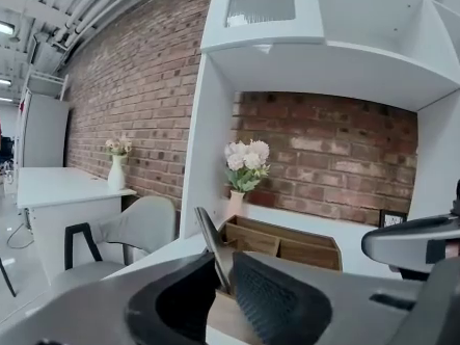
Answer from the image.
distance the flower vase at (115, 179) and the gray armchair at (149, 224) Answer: 0.369 metres
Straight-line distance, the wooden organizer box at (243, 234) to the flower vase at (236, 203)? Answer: 0.249 metres
